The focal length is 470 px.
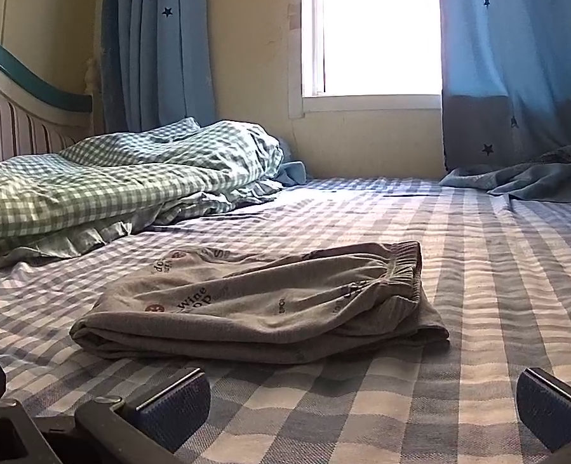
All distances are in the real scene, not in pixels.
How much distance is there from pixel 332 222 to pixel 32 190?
537mm

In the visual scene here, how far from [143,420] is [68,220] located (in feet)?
2.369

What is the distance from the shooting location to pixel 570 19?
1232 mm

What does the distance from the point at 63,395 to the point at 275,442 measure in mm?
156

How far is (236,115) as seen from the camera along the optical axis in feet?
5.539

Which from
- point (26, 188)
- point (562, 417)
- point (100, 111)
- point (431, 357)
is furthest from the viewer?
point (100, 111)

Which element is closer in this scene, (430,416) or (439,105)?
(430,416)

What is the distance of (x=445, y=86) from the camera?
4.574 feet

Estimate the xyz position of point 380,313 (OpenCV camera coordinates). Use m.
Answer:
(0.066, 0.058, 0.328)

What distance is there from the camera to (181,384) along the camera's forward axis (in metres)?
0.115

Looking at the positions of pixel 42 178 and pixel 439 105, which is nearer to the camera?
pixel 42 178

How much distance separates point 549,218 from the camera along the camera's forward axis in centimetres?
80.1

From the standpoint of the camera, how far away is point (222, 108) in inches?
66.96

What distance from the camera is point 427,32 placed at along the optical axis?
147.5 centimetres

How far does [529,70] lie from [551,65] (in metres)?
0.084

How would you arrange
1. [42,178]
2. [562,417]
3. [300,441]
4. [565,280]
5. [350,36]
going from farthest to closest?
1. [350,36]
2. [42,178]
3. [565,280]
4. [300,441]
5. [562,417]

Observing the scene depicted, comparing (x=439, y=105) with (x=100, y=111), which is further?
(x=100, y=111)

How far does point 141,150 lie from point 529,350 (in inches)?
41.97

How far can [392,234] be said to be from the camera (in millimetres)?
728

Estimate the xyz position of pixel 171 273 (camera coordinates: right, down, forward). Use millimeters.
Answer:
(-111, 39, 451)

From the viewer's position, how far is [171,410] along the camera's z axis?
0.351 ft

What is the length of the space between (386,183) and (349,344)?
1143mm

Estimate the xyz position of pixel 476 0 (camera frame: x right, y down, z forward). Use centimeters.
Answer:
(60.4, -78.7, 135.9)
